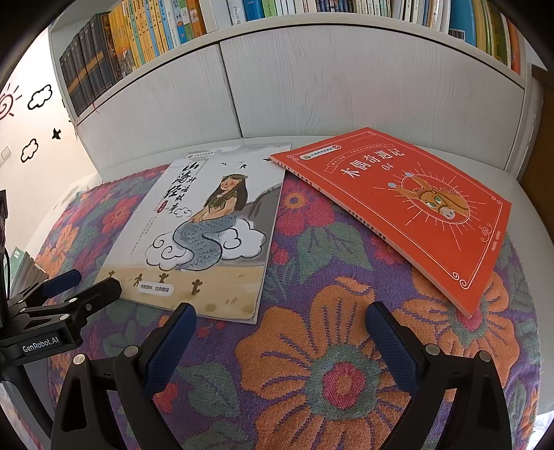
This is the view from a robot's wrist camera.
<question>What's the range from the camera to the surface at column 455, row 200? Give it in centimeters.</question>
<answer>About 14 cm.</answer>
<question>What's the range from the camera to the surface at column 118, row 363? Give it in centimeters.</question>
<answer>About 5 cm.</answer>
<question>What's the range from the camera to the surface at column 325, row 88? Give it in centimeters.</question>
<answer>About 23 cm.</answer>
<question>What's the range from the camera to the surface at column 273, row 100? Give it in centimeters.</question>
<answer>About 26 cm.</answer>
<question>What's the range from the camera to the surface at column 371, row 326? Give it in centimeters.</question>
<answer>About 10 cm.</answer>
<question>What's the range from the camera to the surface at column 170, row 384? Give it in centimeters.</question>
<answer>About 9 cm.</answer>
